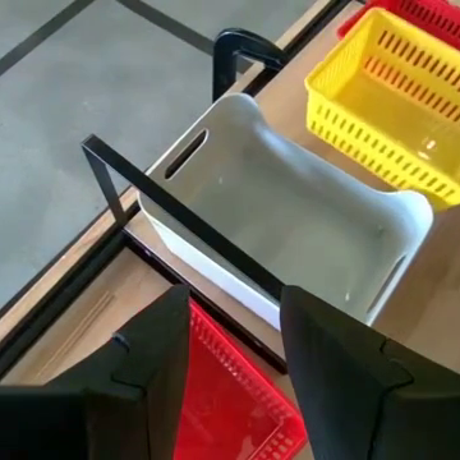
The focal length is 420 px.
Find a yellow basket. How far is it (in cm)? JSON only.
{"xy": [408, 102], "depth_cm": 43.8}
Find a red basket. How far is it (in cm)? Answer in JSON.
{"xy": [445, 19], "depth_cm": 44.5}
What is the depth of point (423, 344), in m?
0.385
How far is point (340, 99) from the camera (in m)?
0.446
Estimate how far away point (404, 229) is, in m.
0.335
